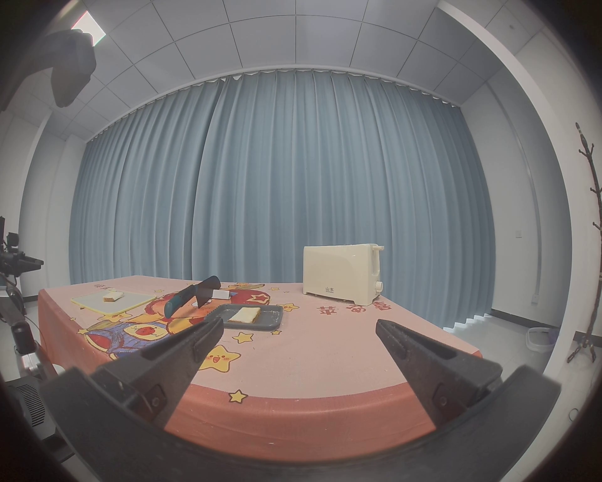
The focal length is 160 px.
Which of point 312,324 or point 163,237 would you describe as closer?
point 312,324

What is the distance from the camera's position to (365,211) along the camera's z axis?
1.230 metres

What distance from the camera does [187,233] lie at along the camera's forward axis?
3.883 ft

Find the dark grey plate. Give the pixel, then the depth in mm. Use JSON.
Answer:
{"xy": [270, 319], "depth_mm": 324}

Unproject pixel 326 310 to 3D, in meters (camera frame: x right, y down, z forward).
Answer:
(0.064, 0.169, 0.377)

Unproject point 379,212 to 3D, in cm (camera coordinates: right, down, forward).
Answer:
(64.9, -23.1, 123.8)

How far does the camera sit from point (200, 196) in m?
1.190

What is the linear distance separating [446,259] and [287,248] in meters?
1.468

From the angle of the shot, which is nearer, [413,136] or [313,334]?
[313,334]

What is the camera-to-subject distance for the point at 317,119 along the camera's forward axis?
1.255 m

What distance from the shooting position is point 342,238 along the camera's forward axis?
1.231 metres

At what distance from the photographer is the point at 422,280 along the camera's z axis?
120.3 centimetres

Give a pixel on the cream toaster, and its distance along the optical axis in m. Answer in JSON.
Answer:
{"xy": [341, 273], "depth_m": 0.434}

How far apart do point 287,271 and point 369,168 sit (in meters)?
1.080

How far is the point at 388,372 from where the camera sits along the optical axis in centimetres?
15.1

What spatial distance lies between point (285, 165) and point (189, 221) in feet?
3.006

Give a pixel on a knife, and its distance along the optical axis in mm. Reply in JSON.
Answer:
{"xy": [188, 297], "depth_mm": 312}

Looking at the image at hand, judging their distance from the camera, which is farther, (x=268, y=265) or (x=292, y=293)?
(x=268, y=265)

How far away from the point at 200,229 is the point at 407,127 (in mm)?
2191

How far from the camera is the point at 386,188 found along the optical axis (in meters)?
1.246
